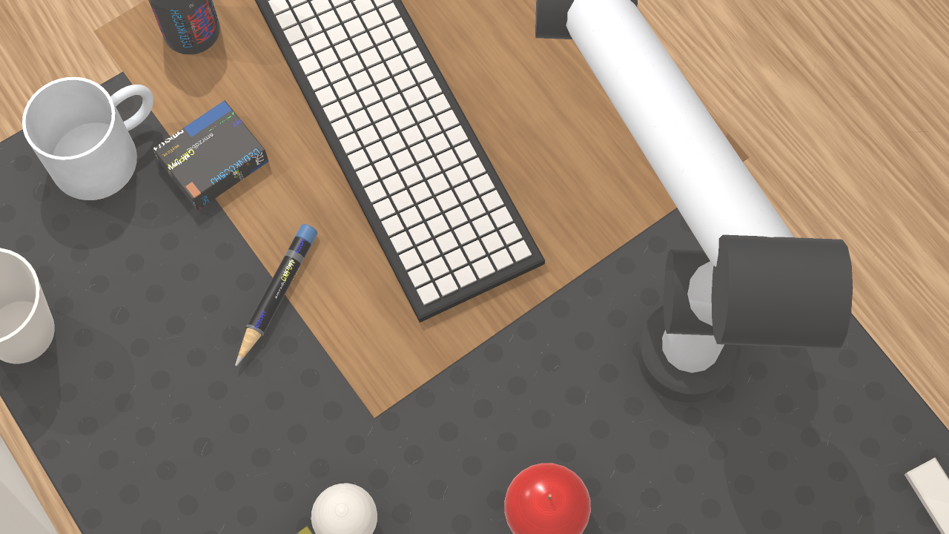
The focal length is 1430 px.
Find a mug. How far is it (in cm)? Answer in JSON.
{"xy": [78, 128], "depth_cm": 139.0}
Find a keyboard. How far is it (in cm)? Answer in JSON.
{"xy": [404, 148], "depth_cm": 137.0}
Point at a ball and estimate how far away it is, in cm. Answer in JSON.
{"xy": [344, 511], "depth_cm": 120.3}
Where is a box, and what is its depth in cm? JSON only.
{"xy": [210, 155], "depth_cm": 135.3}
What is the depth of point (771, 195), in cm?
205.7
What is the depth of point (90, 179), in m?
1.326
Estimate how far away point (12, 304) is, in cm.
132.5
